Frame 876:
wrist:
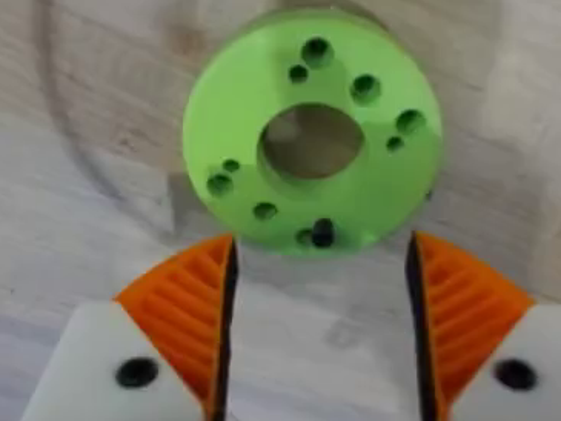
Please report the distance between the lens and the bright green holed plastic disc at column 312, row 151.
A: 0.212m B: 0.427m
A: 0.212m
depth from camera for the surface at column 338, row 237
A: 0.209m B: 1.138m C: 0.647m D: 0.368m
A: 0.209m
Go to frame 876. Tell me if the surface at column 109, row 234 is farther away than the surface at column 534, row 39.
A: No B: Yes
B: Yes
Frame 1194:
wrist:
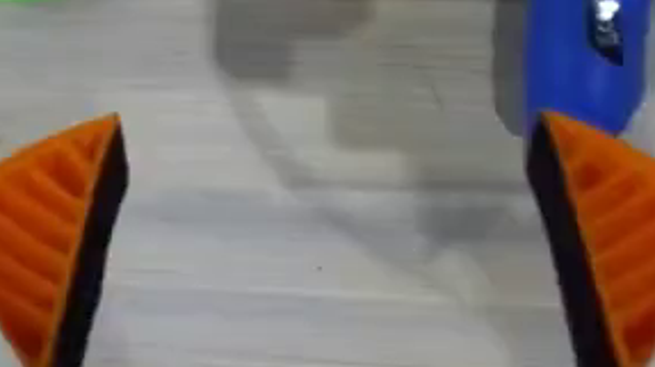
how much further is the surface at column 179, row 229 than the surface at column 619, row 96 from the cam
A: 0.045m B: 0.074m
B: 0.074m
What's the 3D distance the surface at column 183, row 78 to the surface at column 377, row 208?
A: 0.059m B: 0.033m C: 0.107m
C: 0.107m
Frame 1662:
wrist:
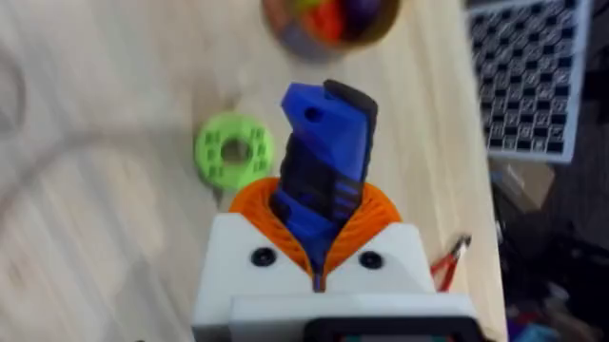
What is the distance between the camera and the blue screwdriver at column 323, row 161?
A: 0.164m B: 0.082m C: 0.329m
A: 0.164m
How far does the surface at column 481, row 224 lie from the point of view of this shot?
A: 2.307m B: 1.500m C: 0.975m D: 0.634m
D: 0.634m
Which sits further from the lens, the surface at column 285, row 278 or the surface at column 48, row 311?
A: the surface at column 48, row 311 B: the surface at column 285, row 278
A: the surface at column 48, row 311
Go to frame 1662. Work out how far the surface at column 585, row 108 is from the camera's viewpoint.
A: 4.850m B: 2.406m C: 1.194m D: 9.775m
B: 2.406m
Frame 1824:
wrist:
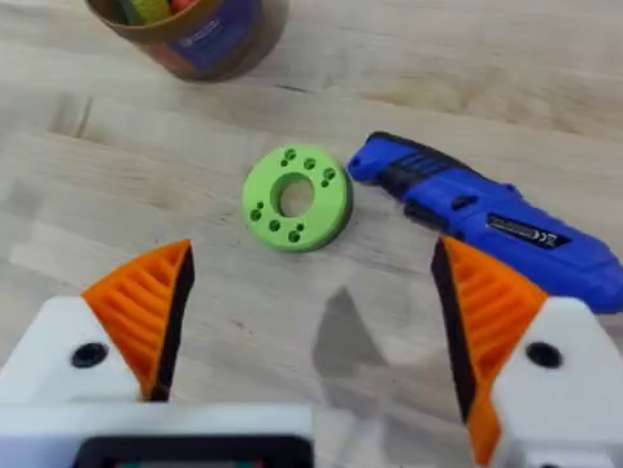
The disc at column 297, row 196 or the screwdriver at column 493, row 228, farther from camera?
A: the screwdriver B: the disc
B: the disc
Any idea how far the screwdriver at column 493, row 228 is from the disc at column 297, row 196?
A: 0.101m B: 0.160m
B: 0.160m
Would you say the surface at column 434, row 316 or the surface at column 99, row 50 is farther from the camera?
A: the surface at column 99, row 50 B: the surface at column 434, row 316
A: the surface at column 99, row 50
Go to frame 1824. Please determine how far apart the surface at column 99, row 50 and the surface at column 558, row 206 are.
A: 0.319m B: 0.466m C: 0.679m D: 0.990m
B: 0.466m
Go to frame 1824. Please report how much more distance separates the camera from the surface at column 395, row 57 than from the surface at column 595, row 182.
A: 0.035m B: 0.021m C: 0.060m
C: 0.060m
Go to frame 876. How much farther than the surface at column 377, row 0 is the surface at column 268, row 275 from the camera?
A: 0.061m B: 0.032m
A: 0.061m
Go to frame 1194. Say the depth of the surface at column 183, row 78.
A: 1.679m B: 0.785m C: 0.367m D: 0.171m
C: 0.367m
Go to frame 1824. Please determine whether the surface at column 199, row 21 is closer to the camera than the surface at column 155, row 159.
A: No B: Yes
B: Yes
